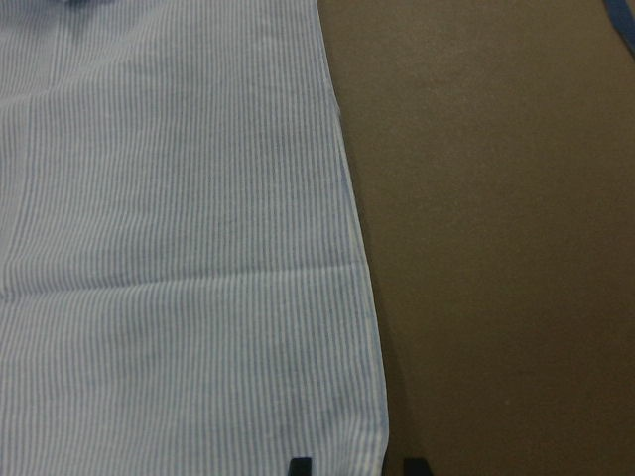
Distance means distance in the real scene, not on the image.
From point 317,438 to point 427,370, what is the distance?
0.046 metres

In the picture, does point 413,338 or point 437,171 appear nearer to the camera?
point 413,338

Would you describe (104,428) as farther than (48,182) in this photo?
No

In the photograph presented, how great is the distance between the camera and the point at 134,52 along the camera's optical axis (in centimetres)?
23.9

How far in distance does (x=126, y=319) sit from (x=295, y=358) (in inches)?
2.85

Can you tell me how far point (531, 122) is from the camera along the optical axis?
0.193 metres

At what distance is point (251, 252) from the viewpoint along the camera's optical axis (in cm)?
19.2

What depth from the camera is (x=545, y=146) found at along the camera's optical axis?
18.9 cm

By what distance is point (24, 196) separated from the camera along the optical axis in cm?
21.8

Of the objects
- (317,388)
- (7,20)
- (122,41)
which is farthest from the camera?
(7,20)

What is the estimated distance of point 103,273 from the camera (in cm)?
19.9

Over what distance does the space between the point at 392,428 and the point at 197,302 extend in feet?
0.293

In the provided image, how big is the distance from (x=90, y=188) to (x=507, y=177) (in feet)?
0.615

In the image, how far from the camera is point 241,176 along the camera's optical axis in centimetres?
20.4

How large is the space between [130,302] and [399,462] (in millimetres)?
122

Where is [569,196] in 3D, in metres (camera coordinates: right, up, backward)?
(0.098, 0.016, -0.180)

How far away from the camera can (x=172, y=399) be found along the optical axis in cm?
17.5

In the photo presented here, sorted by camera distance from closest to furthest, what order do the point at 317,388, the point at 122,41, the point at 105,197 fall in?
1. the point at 317,388
2. the point at 105,197
3. the point at 122,41

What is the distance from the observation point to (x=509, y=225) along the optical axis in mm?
180

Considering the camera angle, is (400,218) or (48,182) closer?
(400,218)

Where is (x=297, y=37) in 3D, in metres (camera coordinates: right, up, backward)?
(-0.011, 0.100, -0.229)

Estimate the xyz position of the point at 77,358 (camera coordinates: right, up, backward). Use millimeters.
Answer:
(-98, -50, -186)

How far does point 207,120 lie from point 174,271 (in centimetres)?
7.5
